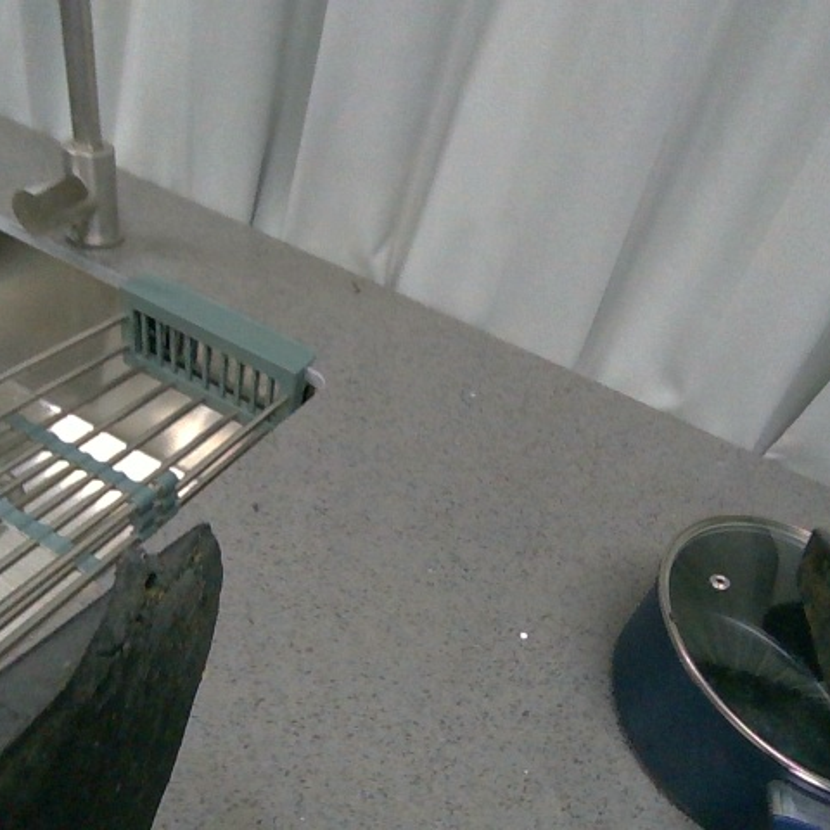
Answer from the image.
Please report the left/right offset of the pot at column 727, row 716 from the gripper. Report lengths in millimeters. Maybe 122 millimeters to the right.
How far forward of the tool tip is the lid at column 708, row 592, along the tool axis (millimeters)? I'd say 255 millimeters.
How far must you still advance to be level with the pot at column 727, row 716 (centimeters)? Something like 12.6 centimeters.
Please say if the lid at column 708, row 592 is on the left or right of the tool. Right for the lid at column 708, row 592.
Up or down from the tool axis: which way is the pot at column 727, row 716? In the end effector's frame, the vertical direction toward the pot at column 727, row 716 is down.
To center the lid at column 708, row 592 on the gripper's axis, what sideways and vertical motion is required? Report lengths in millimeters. Move the gripper 165 millimeters to the right and 252 millimeters down.
